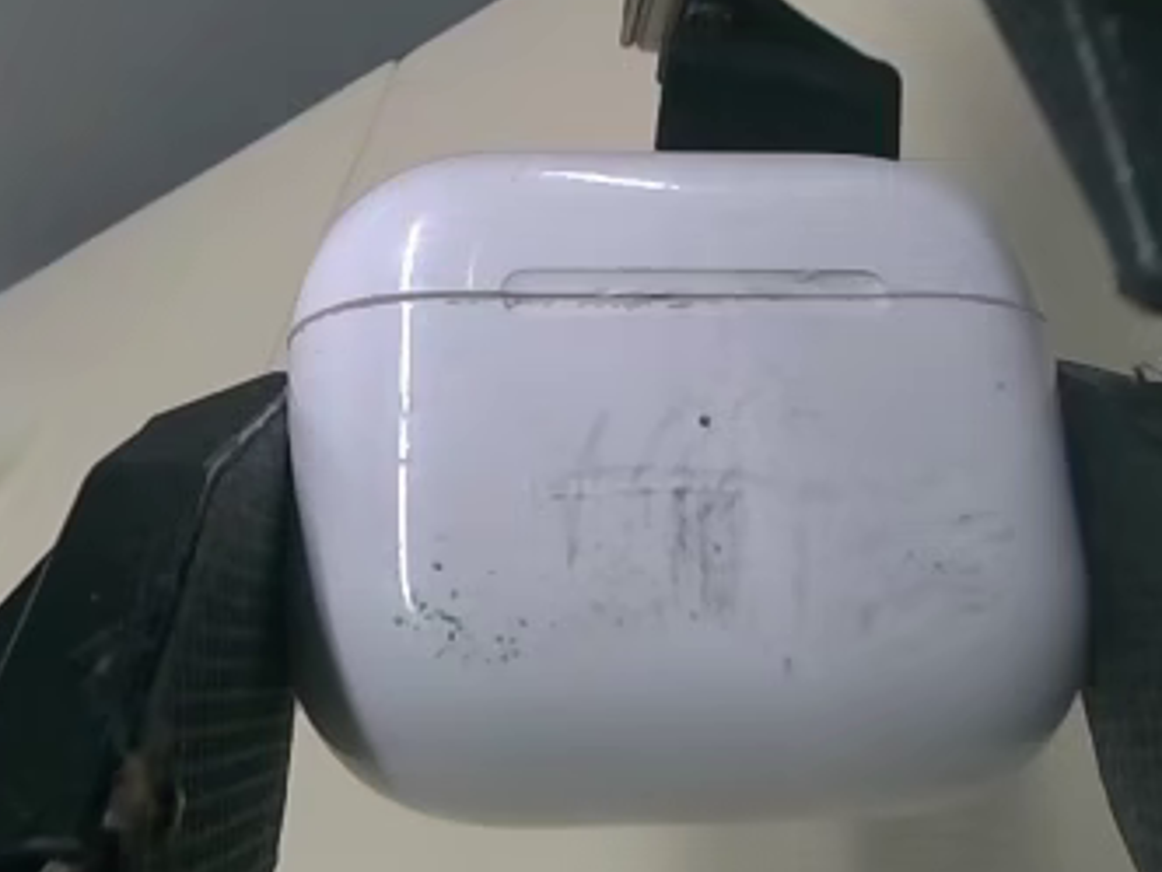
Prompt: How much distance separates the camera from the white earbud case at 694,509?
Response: It's roughly 8.2 cm from the lens.

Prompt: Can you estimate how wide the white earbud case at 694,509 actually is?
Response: I'd say 4.9 cm.

